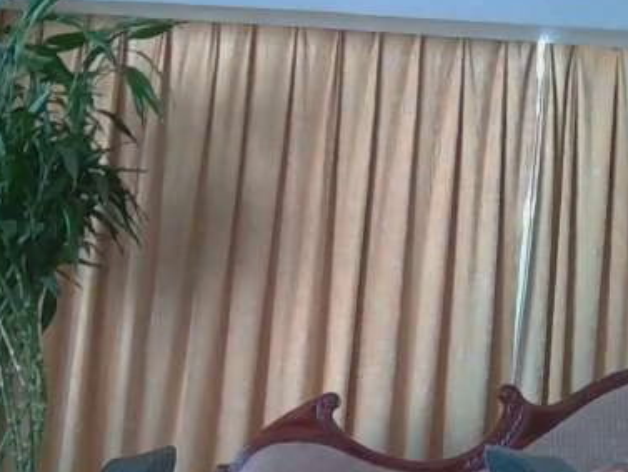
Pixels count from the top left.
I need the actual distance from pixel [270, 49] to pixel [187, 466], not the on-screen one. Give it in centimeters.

I'd say 173.4 centimeters.

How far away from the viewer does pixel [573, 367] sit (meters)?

I'd estimate 2.578 meters.

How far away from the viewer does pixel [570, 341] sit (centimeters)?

The depth is 259.5 centimeters.

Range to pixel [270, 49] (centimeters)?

282.6 centimeters.

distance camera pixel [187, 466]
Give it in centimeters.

247.0 centimeters, roughly.

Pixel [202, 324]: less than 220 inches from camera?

Yes

